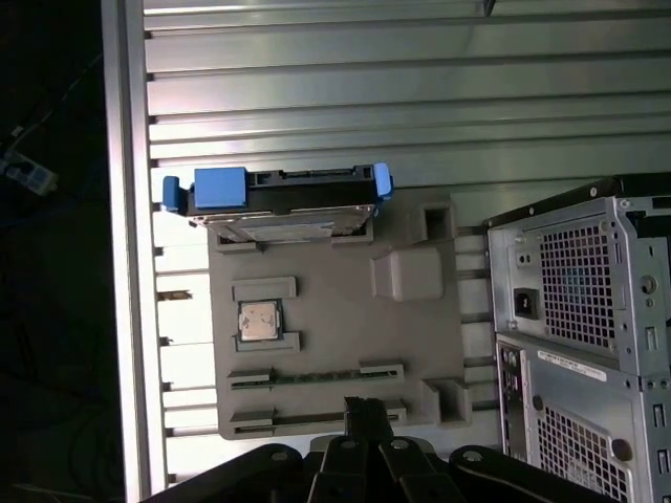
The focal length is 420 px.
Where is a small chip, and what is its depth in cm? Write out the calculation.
Location: (259, 316)
Endpoints: (239, 321), (279, 321)
Size in pixels = 279 − 239 = 40 px
Actual size ≈ 3.4 cm
Distance from the camera = focal length × actual size ÷ size in pixels = 420 × 3.4 ÷ 40 = 35.7 cm
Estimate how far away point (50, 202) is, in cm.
114.5
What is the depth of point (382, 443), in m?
0.11
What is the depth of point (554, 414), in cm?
28.3
